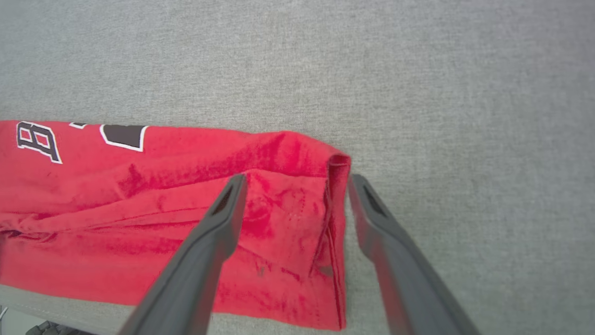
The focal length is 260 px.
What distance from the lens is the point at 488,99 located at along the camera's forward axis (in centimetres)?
15.0

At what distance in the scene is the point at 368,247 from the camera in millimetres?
84

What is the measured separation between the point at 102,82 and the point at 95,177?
8.6 cm

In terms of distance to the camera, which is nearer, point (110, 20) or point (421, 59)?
point (421, 59)

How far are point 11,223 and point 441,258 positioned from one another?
334mm

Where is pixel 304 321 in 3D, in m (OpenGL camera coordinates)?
(0.004, -0.092, -0.151)

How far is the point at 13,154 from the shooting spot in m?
0.22

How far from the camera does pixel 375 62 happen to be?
6.58 inches

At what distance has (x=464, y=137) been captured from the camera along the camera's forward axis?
0.15 m

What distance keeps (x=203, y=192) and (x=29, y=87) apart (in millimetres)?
238

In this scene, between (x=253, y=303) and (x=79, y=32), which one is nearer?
(x=253, y=303)

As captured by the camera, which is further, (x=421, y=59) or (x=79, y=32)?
(x=79, y=32)

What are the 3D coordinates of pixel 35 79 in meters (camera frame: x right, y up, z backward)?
(-0.261, 0.088, -0.240)

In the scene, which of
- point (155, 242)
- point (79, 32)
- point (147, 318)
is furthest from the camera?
point (79, 32)

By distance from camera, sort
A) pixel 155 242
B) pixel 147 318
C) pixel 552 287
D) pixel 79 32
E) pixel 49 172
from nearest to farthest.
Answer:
1. pixel 147 318
2. pixel 552 287
3. pixel 155 242
4. pixel 49 172
5. pixel 79 32

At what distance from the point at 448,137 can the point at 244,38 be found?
0.517 feet

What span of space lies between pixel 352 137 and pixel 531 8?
0.467ft

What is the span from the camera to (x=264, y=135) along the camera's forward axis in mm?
166

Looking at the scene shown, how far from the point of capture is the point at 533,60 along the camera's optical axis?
0.15 m

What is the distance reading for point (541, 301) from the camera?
131 mm

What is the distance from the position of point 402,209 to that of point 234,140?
115 mm

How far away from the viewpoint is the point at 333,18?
0.591 feet

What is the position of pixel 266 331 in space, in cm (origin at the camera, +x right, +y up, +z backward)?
(-2.0, -10.5, -16.1)
